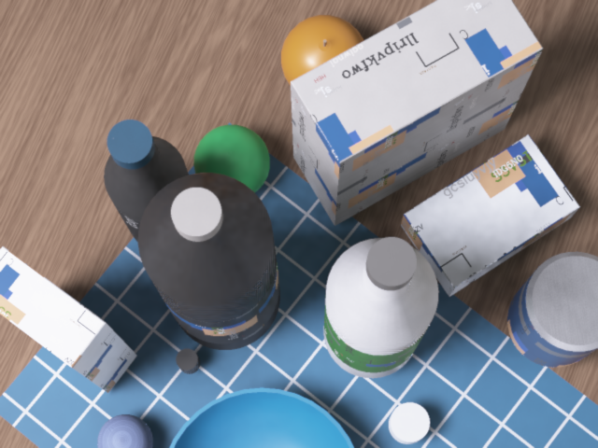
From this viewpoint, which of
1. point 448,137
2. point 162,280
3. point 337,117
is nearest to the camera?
point 162,280

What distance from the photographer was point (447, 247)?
1.13 m

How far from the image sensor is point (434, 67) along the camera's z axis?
0.99 metres

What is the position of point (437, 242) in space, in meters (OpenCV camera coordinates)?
(0.109, 0.014, 1.133)

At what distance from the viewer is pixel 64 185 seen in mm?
1188

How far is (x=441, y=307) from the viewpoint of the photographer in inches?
45.84

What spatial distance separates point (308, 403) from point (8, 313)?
250 millimetres

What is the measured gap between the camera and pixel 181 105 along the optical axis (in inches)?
47.31

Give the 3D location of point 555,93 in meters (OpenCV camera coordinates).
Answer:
(0.213, -0.108, 1.202)

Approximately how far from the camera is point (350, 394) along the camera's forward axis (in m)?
1.15

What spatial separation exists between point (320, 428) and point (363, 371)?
0.06 m

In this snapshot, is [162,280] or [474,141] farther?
[474,141]

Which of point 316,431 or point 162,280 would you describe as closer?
point 162,280

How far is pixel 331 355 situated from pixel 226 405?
0.314ft

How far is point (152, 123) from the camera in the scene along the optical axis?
119.9cm

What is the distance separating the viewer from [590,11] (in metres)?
1.22

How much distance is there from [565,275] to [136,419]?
0.34 meters
